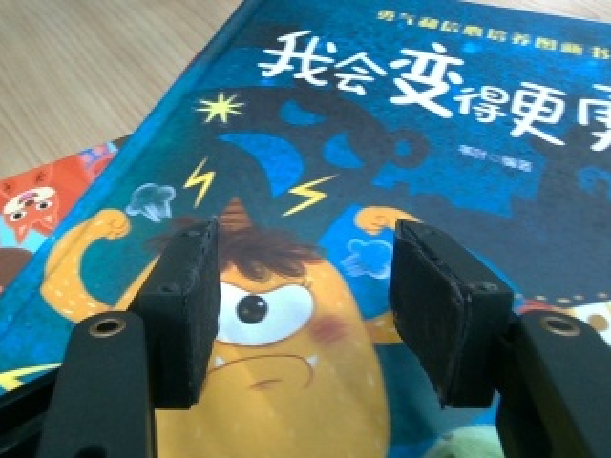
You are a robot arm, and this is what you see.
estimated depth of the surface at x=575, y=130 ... 15 cm
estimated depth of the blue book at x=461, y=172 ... 14 cm
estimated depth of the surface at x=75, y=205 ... 13 cm
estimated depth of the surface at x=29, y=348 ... 11 cm
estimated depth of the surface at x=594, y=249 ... 12 cm
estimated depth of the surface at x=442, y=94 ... 16 cm
